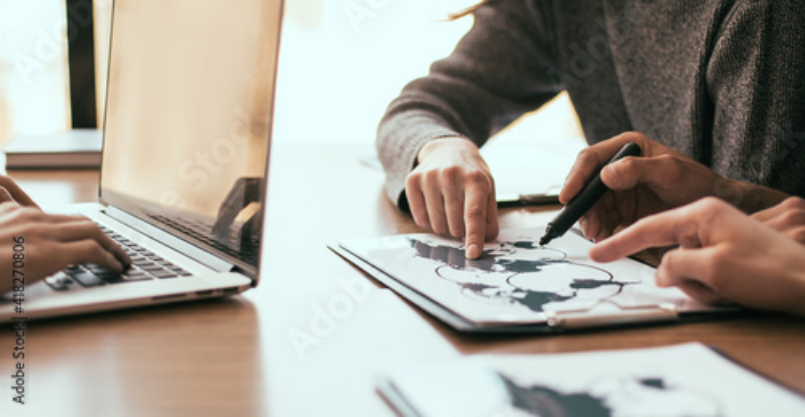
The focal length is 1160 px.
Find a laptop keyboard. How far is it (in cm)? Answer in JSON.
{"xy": [131, 274], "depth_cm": 84.7}
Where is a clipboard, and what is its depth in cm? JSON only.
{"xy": [520, 282], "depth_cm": 85.8}
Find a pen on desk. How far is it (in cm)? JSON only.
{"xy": [585, 198], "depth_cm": 96.8}
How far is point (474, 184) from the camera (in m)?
1.005
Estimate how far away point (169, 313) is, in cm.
81.1
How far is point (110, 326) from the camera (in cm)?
78.4
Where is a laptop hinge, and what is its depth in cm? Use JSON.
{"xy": [169, 240], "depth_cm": 94.3}
